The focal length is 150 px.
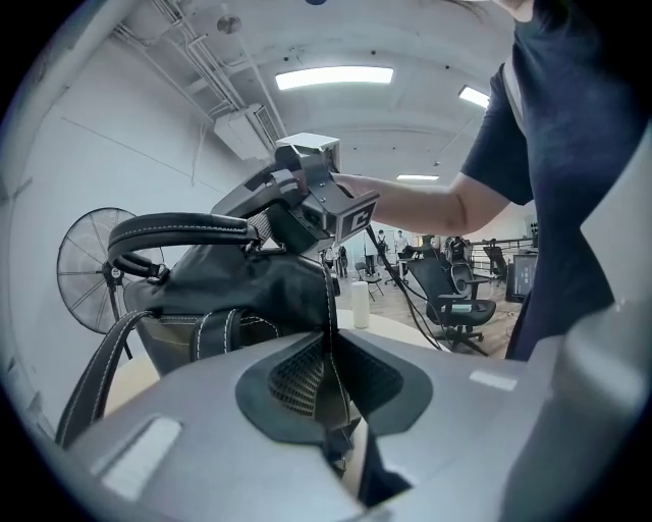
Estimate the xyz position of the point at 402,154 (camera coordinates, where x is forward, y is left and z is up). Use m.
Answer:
(3.306, -1.936, 2.656)

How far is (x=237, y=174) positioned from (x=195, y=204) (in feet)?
3.782

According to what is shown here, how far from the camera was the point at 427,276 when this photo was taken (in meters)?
1.376

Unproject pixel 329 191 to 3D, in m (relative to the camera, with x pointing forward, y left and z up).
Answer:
(0.149, -0.002, 0.067)

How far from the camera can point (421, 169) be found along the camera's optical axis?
3.822 m

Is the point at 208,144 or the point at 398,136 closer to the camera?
the point at 208,144

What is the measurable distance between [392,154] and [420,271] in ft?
11.405

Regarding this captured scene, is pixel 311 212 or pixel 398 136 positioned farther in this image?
pixel 398 136

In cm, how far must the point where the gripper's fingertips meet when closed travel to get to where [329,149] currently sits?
19.6

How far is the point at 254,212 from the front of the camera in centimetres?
15.2

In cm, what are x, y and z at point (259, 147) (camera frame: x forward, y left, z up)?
(197.2, 106.9, 170.9)

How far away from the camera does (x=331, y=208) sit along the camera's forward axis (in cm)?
14.0

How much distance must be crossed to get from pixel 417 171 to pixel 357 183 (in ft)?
17.273

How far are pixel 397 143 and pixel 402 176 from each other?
4.264 feet

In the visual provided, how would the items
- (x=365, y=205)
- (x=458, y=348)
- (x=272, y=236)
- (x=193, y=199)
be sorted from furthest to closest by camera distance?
(x=193, y=199), (x=458, y=348), (x=272, y=236), (x=365, y=205)

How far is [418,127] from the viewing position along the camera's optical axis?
7.649ft

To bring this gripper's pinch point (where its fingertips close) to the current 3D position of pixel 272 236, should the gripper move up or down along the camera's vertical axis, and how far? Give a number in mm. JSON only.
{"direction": "up", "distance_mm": 77}

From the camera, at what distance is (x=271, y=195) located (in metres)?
0.151

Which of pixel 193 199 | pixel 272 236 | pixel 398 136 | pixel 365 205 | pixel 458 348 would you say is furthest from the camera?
pixel 398 136

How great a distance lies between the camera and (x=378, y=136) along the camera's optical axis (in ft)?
8.871

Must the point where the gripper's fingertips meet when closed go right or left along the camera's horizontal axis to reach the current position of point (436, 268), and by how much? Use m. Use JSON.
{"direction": "right", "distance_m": 1.147}

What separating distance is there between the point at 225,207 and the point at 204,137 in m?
2.524

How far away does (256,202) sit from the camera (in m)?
0.147

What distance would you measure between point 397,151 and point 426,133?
857mm

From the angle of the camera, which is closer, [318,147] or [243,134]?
[318,147]

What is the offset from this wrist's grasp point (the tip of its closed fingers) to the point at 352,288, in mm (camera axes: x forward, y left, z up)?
(453, -86, -63)

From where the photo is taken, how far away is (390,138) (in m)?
2.746
